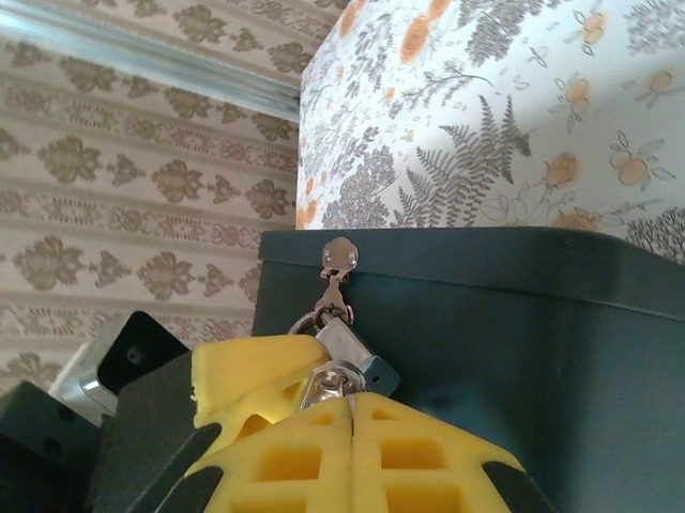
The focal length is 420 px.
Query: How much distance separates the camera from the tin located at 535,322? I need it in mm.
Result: 94 mm
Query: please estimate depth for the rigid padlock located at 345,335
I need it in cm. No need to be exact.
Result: 13 cm
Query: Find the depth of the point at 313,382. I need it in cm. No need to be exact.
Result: 11 cm
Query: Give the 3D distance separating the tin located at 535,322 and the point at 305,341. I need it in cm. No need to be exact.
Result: 6 cm
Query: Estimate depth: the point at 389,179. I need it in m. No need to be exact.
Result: 0.39 m
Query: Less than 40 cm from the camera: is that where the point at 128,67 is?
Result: No
